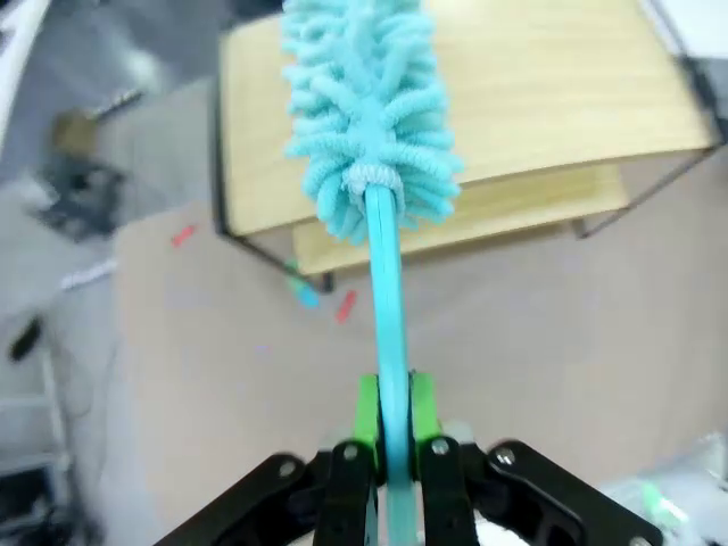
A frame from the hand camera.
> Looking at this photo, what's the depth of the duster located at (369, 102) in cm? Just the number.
13.4
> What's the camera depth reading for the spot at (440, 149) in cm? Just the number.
14.2
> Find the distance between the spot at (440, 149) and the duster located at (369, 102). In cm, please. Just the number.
3.1
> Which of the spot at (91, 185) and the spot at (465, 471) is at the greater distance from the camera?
spot at (91, 185)
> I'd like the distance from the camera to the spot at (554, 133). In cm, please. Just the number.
26.3
